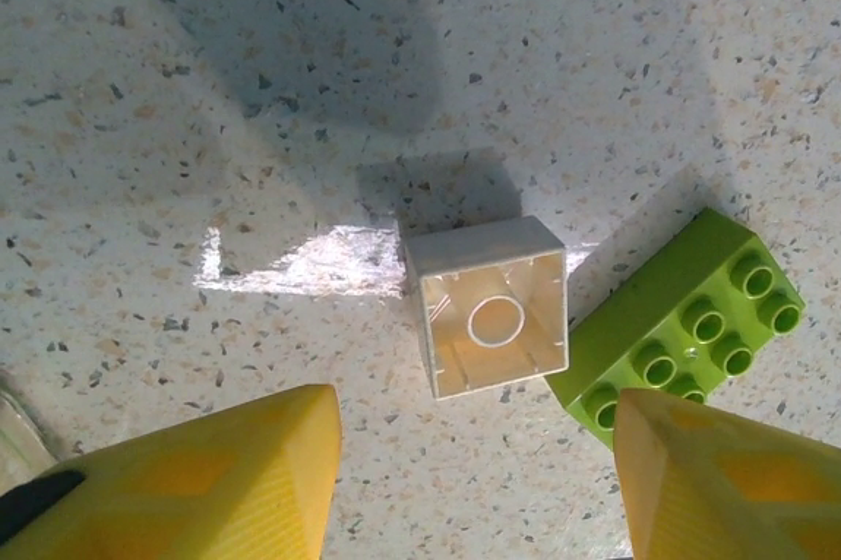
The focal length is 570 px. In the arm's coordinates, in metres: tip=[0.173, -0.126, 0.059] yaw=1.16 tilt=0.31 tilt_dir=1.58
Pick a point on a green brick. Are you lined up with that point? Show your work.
Green brick: at (683, 326)
Spot straight below the gripper: (436, 325)
Gap right in the picture ≈ 0.062 m
Gap up in the picture ≈ -0.011 m
Picture right, in the arm's axes = (cos(yaw), sin(yaw)) = (cos(1.16), sin(1.16)) = (0.399, 0.917)
Picture up, in the arm's axes = (-sin(yaw), cos(yaw)) = (-0.917, 0.399)
Move = gap right * picture right + gap up * picture up = 0.062 * (0.399, 0.917) + (-0.011) * (-0.917, 0.399) = (0.035, 0.052) m
Goal = tip + move = (0.173, -0.126) + (0.035, 0.052) = (0.208, -0.074) m
Length of the move = sqrt(0.035^2 + 0.052^2) = 0.063 m
Lined up (within 0.02 m)? 0.063 >= 0.02, so no
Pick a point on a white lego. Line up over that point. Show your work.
White lego: at (489, 281)
Spot straight below the gripper: (436, 325)
Gap right in the picture ≈ 0.011 m
Gap up in the picture ≈ 0.009 m
Picture right, in the arm's axes = (cos(yaw), sin(yaw)) = (cos(1.16), sin(1.16)) = (0.399, 0.917)
Picture up, in the arm's axes = (-sin(yaw), cos(yaw)) = (-0.917, 0.399)
Move = gap right * picture right + gap up * picture up = 0.011 * (0.399, 0.917) + 0.009 * (-0.917, 0.399) = (-0.004, 0.014) m
Goal = tip + move = (0.173, -0.126) + (-0.004, 0.014) = (0.169, -0.112) m
Length of the move = sqrt((-0.004)^2 + 0.014^2) = 0.015 m
Lined up already (within 0.02 m)? 0.015 < 0.02, so yes
